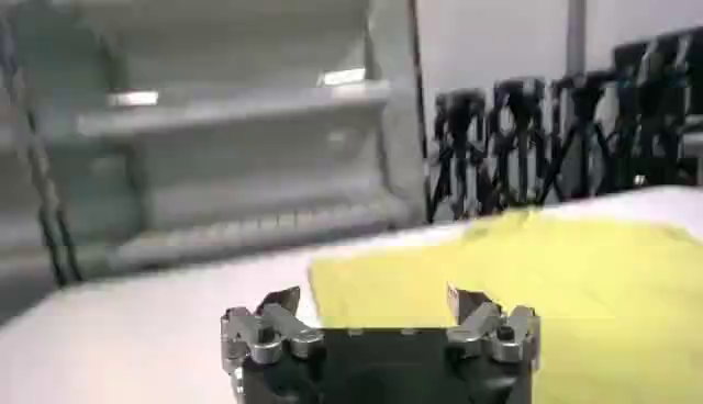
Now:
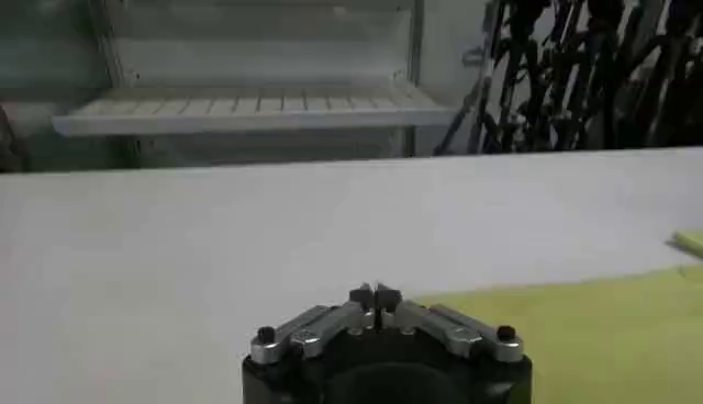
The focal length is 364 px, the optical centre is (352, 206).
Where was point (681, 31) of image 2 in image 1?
[590, 116]
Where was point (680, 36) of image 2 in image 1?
[591, 120]
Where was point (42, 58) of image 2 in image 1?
[101, 213]
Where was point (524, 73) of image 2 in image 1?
[470, 167]
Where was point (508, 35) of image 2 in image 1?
[450, 141]
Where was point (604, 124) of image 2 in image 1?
[558, 195]
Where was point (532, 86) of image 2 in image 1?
[476, 177]
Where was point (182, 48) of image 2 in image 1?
[201, 190]
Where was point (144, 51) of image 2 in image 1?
[172, 196]
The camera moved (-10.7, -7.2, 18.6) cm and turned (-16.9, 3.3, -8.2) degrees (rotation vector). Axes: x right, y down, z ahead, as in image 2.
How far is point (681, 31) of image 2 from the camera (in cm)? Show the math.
Match in image 1: (590, 116)
Lens distortion: small
Without the rotation = (590, 116) rotated by (16.9, -3.3, 8.2) degrees = (604, 34)
Disparity in x = 604 - 681 = -77 px
Pixels from centre = 604 - 352 = 252 px
Depth = (focal length * move right - pixels from centre * move ahead) / disparity = (364 * (-10.7) - 252 * 18.6) / (-77) = (-3894.8 - 4687.2) / (-77) = -8582 / (-77) = 111.5 cm
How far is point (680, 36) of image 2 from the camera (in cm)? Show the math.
Match in image 1: (591, 120)
Lens distortion: small
Without the rotation = (591, 120) rotated by (16.9, -3.3, 8.2) degrees = (603, 39)
Disparity in x = 603 - 680 = -77 px
Pixels from centre = 603 - 352 = 251 px
Depth = (focal length * move right - pixels from centre * move ahead) / disparity = (364 * (-10.7) - 251 * 18.6) / (-77) = (-3894.8 - 4668.6) / (-77) = -8563.4 / (-77) = 111.2 cm
